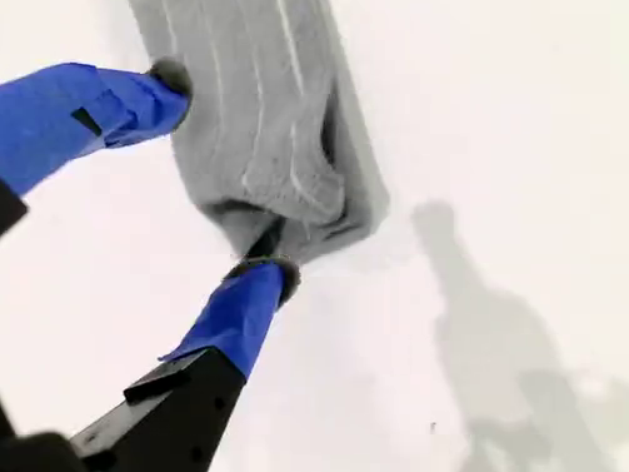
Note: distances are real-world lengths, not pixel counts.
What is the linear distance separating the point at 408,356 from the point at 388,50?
0.422 ft

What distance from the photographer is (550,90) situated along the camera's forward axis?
0.646 feet

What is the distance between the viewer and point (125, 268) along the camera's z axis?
33.1 centimetres

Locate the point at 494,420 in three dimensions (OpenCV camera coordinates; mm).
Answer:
(72, 73, 230)

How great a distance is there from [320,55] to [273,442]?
0.639 ft

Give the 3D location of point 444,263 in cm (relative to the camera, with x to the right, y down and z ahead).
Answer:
(5.3, 1.1, 23.0)

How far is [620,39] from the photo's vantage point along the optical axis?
18.2 centimetres

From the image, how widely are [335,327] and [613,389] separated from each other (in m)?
0.11

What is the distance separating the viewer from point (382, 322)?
0.821 ft

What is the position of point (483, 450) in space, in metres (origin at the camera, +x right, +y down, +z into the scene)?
(0.069, 0.087, 0.235)

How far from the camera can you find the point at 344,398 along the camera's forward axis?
0.879 feet

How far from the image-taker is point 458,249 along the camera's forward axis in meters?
0.23

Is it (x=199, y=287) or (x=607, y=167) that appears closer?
(x=607, y=167)

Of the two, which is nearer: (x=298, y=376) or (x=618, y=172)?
(x=618, y=172)

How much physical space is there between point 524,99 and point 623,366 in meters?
0.10

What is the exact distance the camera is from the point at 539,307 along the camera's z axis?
213 mm

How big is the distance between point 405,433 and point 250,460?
99mm

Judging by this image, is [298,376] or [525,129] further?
[298,376]

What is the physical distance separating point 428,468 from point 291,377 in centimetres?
7.5

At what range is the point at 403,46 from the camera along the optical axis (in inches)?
8.77

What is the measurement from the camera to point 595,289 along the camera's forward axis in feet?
0.66
